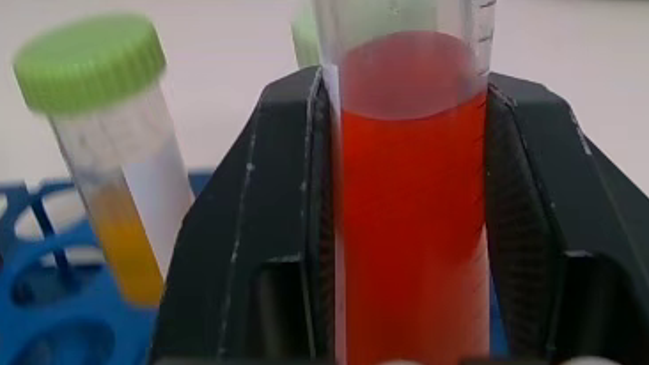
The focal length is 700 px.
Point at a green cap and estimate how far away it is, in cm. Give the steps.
Pixel: (82, 66)
Endpoints: (19, 87), (159, 41)
Apparent size = √((159 - 19)² + (87 - 41)²) = 147 px
True size ≈ 3.2 cm
Distance from the camera = focal length · true size / apparent size = 700 · 3.2 / 147 = 15.2 cm
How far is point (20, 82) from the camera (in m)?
0.152
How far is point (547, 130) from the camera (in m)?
0.083
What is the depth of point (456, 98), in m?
0.089
